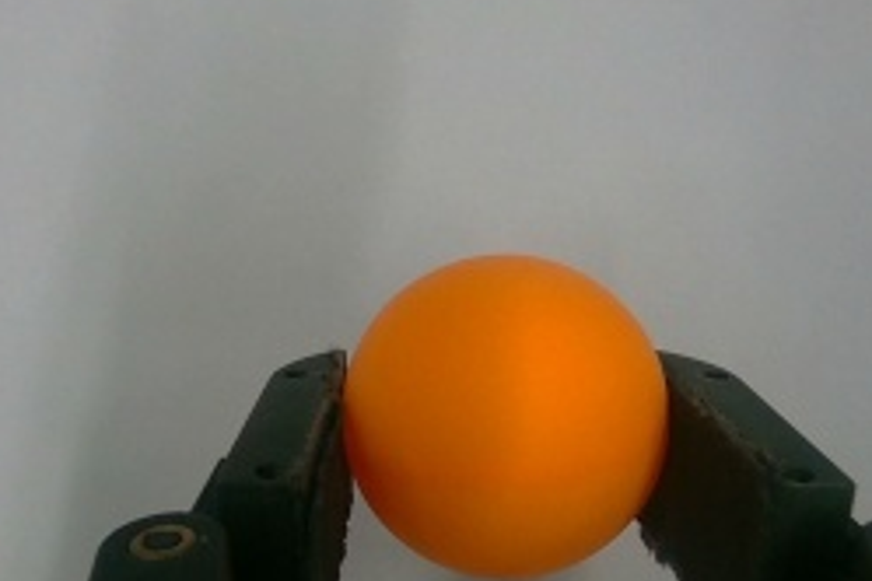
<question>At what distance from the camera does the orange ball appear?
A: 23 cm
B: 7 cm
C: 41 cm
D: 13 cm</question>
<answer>B</answer>
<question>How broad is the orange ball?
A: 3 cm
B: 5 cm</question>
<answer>A</answer>
